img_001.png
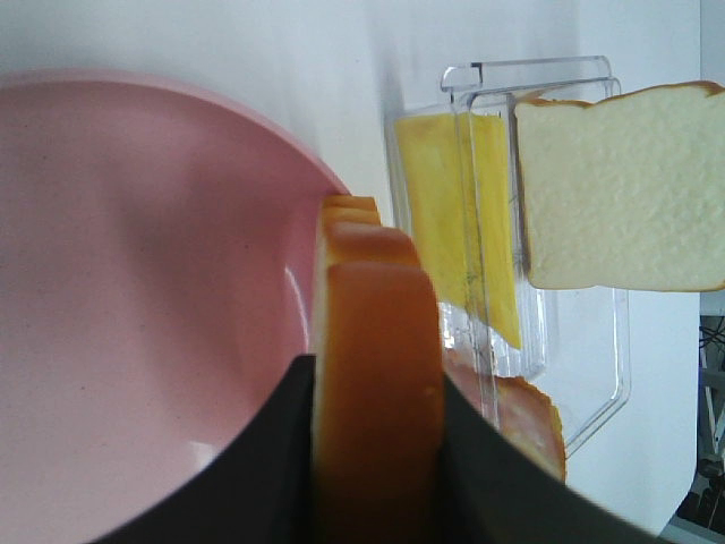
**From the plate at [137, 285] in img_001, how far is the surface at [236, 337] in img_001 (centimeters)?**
My estimate is 4.0 cm.

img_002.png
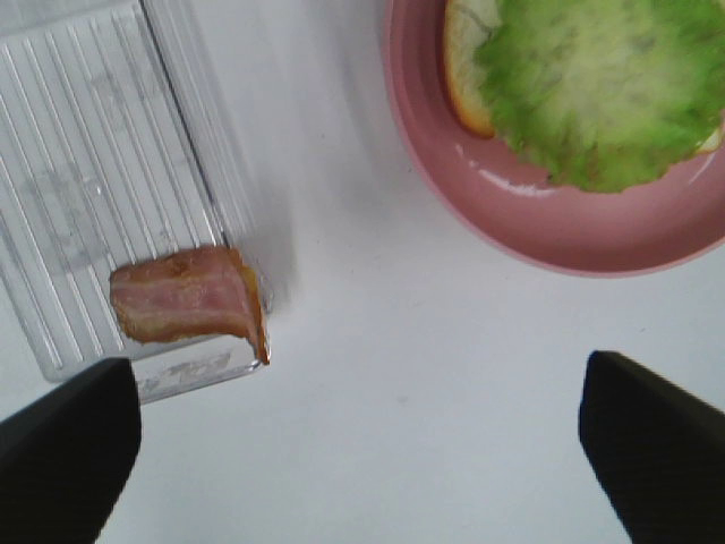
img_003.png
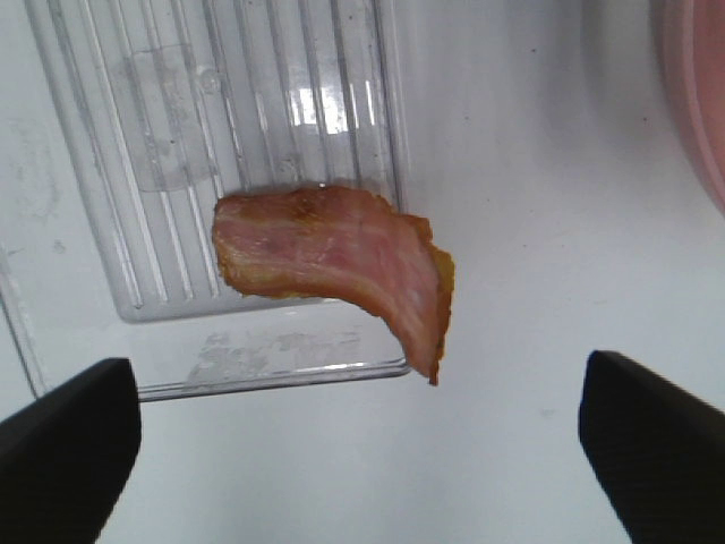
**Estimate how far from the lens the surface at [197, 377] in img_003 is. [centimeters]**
Maybe 19.5 cm.

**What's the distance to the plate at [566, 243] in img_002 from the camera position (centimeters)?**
Somewhere near 28.1 cm.

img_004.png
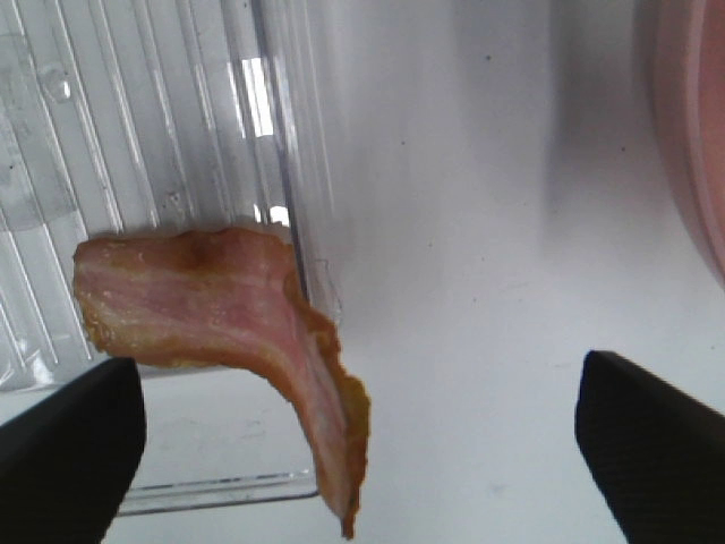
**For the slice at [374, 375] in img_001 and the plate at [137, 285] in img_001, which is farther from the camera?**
The plate is farther.

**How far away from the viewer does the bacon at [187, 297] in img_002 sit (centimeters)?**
About 28.1 cm.

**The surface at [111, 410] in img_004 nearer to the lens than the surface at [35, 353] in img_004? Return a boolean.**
True

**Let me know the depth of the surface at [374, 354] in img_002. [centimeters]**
Depth: 29.7 cm.

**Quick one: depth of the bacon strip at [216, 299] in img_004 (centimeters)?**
That's 16.9 cm.

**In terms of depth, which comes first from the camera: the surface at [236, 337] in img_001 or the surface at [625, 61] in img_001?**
The closer one is the surface at [236, 337] in img_001.

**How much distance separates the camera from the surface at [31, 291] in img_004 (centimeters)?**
Roughly 17.3 cm from the viewpoint.

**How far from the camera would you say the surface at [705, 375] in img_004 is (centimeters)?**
About 18.9 cm.

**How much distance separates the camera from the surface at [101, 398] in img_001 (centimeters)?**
17.6 cm or so.

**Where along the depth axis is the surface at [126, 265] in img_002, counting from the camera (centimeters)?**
The surface at [126, 265] in img_002 sits about 28.3 cm away.

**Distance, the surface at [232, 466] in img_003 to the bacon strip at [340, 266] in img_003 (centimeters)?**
roughly 11.3 cm

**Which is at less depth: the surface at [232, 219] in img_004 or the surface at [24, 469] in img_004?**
The surface at [24, 469] in img_004.

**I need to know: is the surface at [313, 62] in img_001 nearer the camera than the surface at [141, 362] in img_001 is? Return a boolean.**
False

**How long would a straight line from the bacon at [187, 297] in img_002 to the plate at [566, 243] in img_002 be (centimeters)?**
Around 19.2 cm, point to point.

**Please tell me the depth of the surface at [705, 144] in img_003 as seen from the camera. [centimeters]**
Around 18.8 cm.

